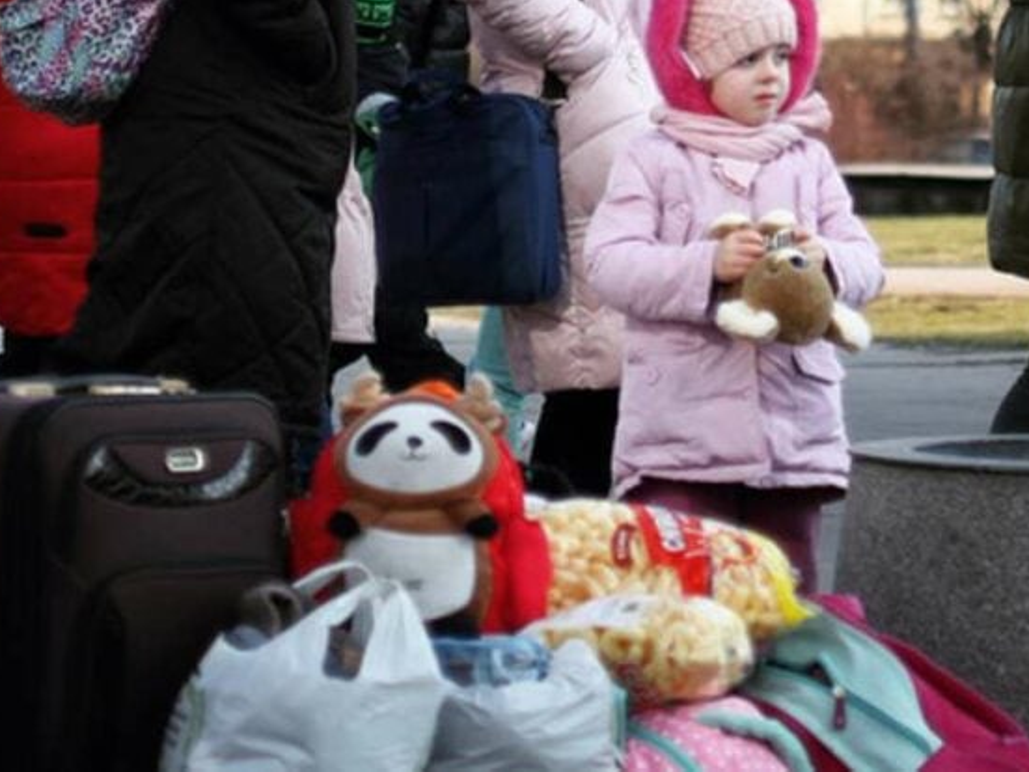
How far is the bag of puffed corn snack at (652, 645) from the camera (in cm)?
669.1
